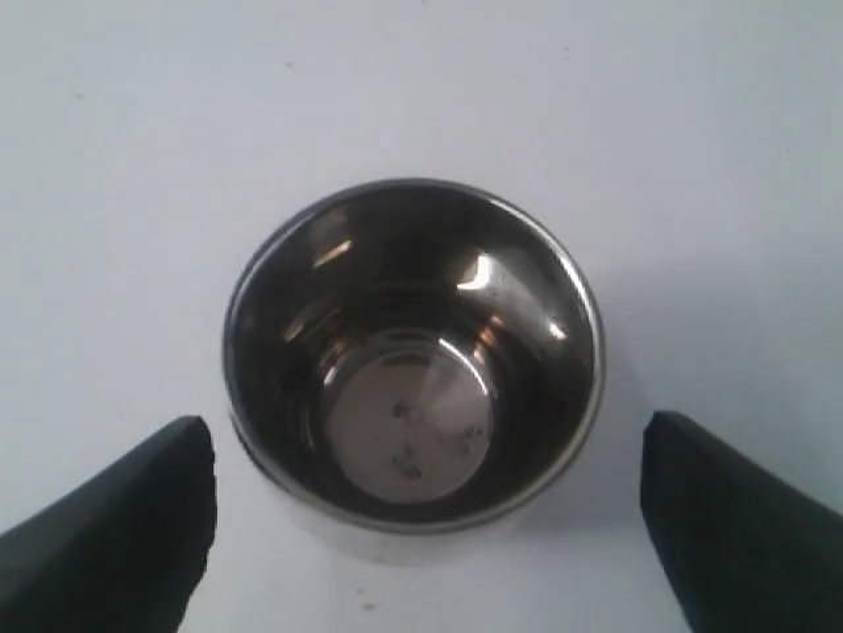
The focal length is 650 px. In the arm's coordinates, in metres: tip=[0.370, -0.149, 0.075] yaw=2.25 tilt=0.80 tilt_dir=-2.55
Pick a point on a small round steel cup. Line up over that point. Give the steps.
Small round steel cup: at (415, 265)
Spot straight below the gripper: (409, 494)
Error right in the image ≈ -0.001 m
Error up in the image ≈ 0.048 m
Image right, in the arm's axes = (cos(yaw), sin(yaw)) = (cos(2.25), sin(2.25)) = (-0.628, 0.778)
Image up, in the arm's axes = (-sin(yaw), cos(yaw)) = (-0.778, -0.628)
Move = error right × image right + error up × image up = -0.001 × (-0.628, 0.778) + 0.048 × (-0.778, -0.628) = (-0.037, -0.031) m
Goal = tip + move = (0.370, -0.149) + (-0.037, -0.031) = (0.333, -0.180) m
Distance to move = √((-0.037)² + (-0.031)²) = 0.048 m
Lined up already (within 0.02 m)? 0.048 ≥ 0.02, so no
